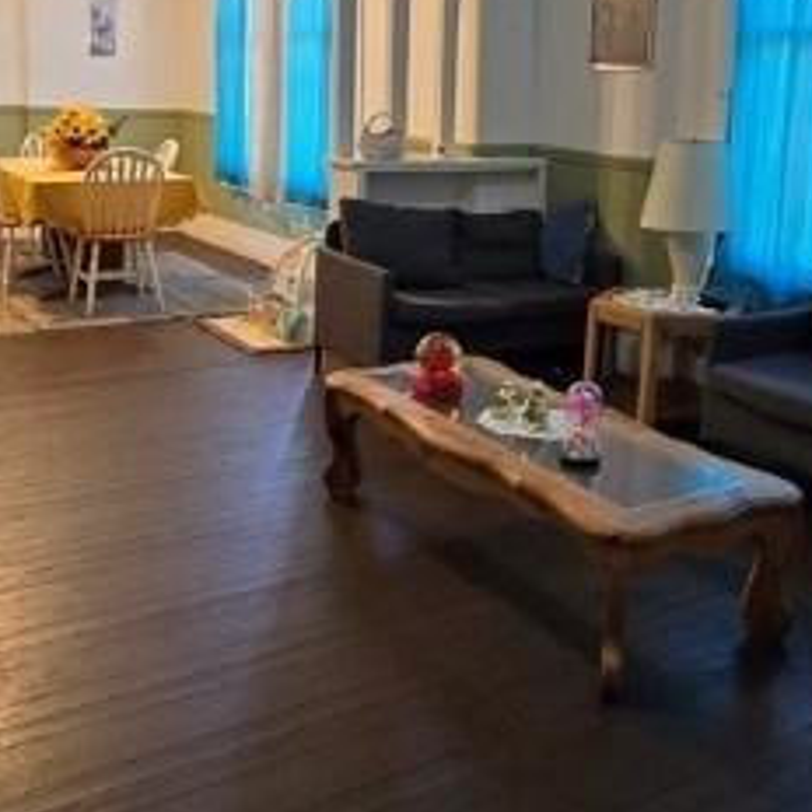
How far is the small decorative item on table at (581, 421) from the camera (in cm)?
304.6
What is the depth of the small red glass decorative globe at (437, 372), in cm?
345.3
